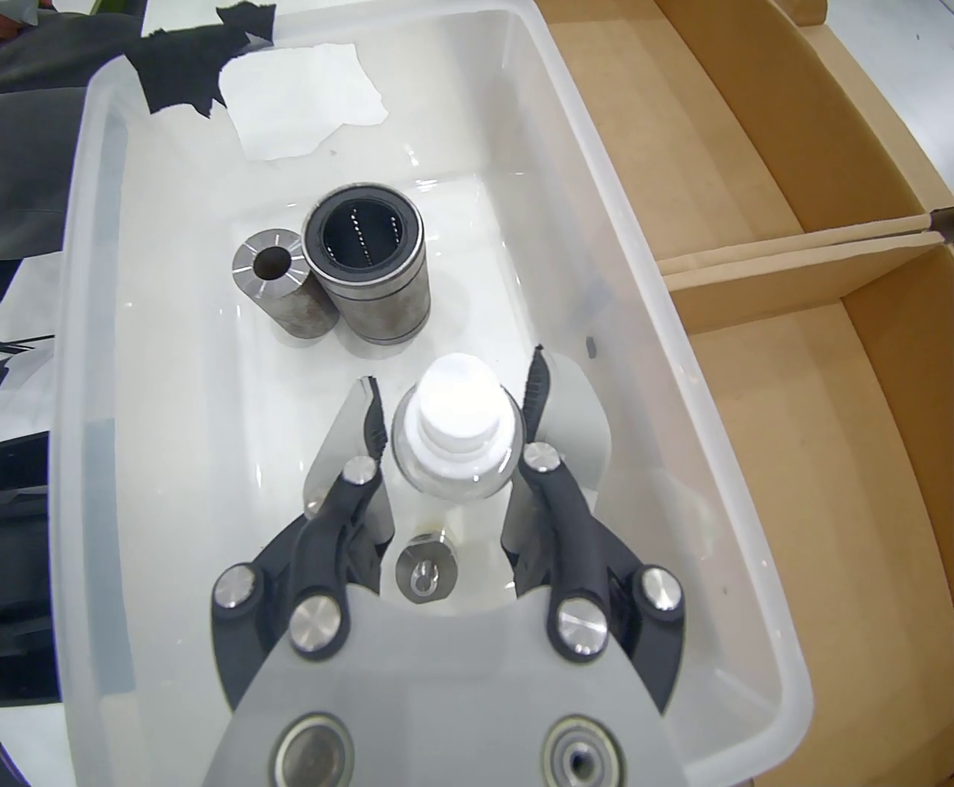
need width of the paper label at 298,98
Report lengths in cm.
4.6 cm
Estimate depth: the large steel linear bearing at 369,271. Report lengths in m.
0.145 m
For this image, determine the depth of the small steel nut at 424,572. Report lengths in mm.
138 mm
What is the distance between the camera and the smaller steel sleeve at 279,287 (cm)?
16.3 cm
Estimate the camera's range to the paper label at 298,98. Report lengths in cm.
17.1 cm
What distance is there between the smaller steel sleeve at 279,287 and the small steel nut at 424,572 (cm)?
13.9 cm
